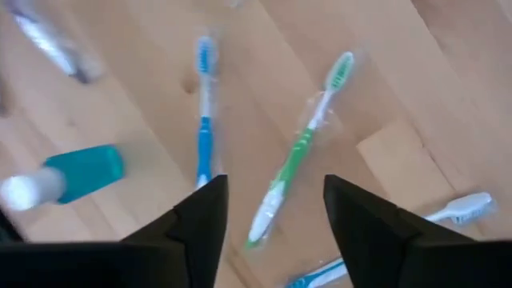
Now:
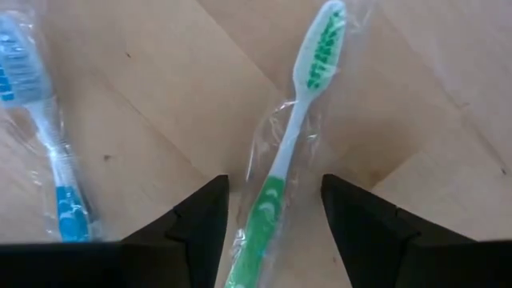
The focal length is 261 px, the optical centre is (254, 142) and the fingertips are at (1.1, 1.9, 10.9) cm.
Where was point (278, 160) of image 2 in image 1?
[312, 120]
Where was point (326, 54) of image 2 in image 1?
[341, 73]
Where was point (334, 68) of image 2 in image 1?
[344, 79]
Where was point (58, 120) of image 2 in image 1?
[216, 86]
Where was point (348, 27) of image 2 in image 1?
[353, 64]
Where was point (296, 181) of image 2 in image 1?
[319, 132]
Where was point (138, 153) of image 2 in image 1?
[244, 107]
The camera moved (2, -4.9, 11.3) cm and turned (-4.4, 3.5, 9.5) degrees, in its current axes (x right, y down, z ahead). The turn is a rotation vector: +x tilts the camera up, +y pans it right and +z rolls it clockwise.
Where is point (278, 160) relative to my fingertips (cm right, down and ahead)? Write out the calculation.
Match in image 1: (312, 120)
Lens distortion: small
Corrected for the turn = (312, 120) rotated by (4.4, -3.5, -9.5) degrees = (290, 92)
Shift in y = 92 - 160 = -68 px
Pixels from centre = 92 - 142 = -50 px
Depth = (focal length · move down - pixels from centre · move ahead) / shift = (261 · (-4.9) - (-50) · 11.3) / (-68) = (-1278.9 - (-565)) / (-68) = -713.9 / (-68) = 10.5 cm
Right of the camera = (x - centre x) · depth / focal length = (278 - 254) · 10.5 / 261 = 1.0 cm
Down from the camera = (y - centre y) · depth / focal length = (160 - 142) · 10.5 / 261 = 0.7 cm
From the fingertips = (right, down, depth) - fingertips = (1.0, 0.7, 10.5) - (1.1, 1.9, 10.9) = (-0.1, -1.2, -0.4) cm
Is that point where the fingertips would close? maybe
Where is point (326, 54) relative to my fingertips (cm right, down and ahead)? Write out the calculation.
Match in image 1: (341, 73)
Lens distortion: small
Corrected for the turn = (341, 73) rotated by (4.4, -3.5, -9.5) degrees = (311, 40)
Shift in x = 311 - 326 = -15 px
Pixels from centre = 311 - 254 = 57 px
Depth = (focal length · move right - pixels from centre · move ahead) / shift = (261 · 2 - 57 · 11.3) / (-15) = (522 - 644.1) / (-15) = -122.1 / (-15) = 8.1 cm
Right of the camera = (x - centre x) · depth / focal length = (326 - 254) · 8.1 / 261 = 2.2 cm
Down from the camera = (y - centre y) · depth / focal length = (54 - 142) · 8.1 / 261 = -2.7 cm
From the fingertips = (right, down, depth) - fingertips = (2.2, -2.7, 8.1) - (1.1, 1.9, 10.9) = (1.1, -4.6, -2.8) cm
Is that point where the fingertips would close? no
